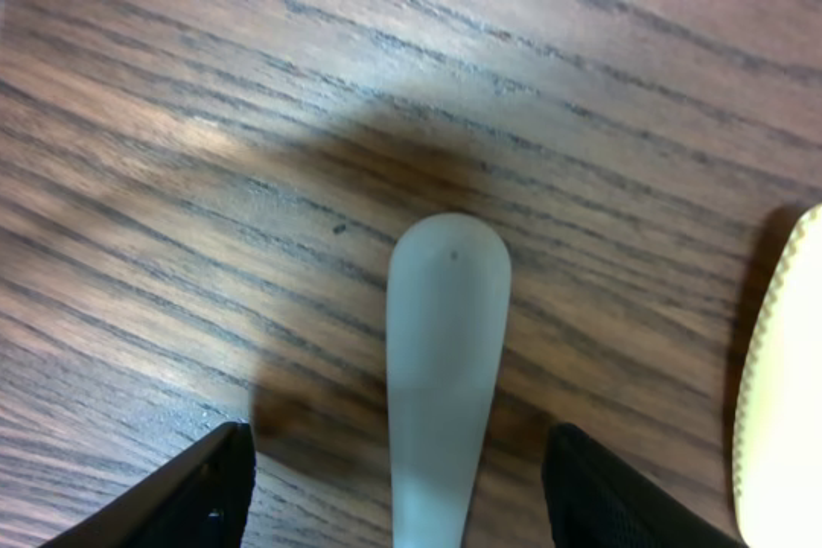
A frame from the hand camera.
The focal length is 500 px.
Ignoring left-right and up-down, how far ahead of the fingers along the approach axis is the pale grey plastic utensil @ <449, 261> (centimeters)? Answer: 1.5 cm
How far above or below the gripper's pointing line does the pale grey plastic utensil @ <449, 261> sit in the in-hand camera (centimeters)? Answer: up by 3.4 cm
